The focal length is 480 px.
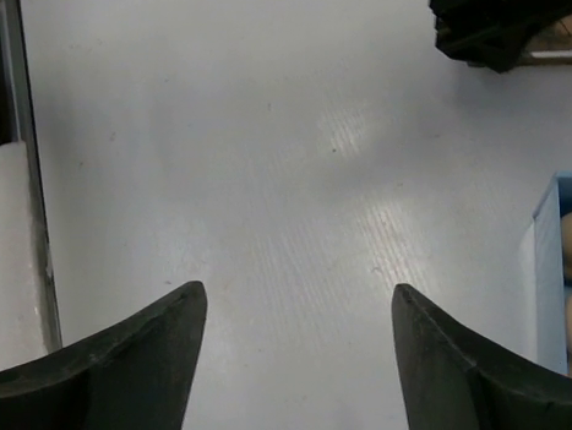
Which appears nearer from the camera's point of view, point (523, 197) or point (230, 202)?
point (523, 197)

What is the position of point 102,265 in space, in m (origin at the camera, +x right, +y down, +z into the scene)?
(-0.164, 0.045, 0.438)

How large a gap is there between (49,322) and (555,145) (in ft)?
1.47

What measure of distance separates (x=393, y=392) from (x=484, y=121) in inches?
8.65

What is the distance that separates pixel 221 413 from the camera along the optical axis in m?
0.36

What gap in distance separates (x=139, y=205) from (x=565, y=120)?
1.194 feet

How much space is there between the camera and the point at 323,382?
34.8cm

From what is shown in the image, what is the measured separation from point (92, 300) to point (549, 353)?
363 mm

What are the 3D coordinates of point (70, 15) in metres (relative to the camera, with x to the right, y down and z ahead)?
(-0.239, -0.221, 0.554)

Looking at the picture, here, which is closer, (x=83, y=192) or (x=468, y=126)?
(x=468, y=126)

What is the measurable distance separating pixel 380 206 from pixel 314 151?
0.08 meters

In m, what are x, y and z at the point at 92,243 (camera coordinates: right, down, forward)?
(-0.176, 0.026, 0.449)

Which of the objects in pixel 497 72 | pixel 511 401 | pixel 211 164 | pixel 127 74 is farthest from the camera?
pixel 127 74

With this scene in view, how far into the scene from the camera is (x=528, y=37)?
1.051 ft

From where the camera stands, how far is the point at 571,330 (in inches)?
9.96

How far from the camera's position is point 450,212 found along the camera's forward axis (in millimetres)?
360

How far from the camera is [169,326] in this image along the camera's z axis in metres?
0.12

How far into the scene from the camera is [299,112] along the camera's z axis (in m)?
0.43

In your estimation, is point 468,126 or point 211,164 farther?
point 211,164

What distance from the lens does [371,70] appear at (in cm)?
41.9

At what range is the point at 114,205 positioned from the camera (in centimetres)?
45.5

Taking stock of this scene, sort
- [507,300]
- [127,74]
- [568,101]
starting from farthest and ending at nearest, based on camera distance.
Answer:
[127,74] > [568,101] > [507,300]
